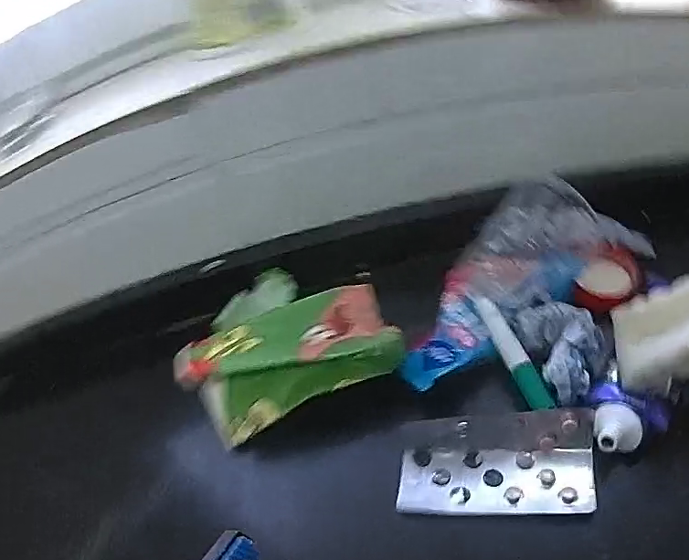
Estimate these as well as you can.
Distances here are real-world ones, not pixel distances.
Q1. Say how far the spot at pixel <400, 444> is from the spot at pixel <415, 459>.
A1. That's roughly 1.3 cm.

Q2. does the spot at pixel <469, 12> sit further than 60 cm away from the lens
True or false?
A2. False

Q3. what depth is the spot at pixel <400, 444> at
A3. Around 30.8 cm.

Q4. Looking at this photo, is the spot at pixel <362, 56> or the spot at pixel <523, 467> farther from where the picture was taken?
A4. The spot at pixel <362, 56>, by depth.

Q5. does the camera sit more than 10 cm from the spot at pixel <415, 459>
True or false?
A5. True

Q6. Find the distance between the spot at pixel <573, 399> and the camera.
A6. The spot at pixel <573, 399> sits about 29.3 cm away.

